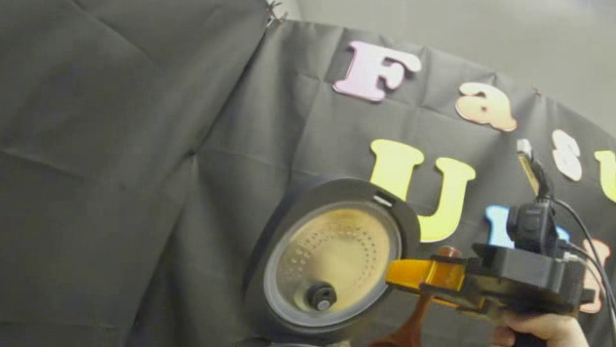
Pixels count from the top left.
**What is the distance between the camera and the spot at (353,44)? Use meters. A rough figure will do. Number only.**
1.24

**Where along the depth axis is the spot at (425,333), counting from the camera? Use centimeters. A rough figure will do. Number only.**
77

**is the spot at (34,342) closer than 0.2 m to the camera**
no

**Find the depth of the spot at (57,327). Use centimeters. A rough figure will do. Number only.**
42

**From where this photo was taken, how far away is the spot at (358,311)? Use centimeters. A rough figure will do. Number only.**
44

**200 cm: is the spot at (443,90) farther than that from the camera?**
no

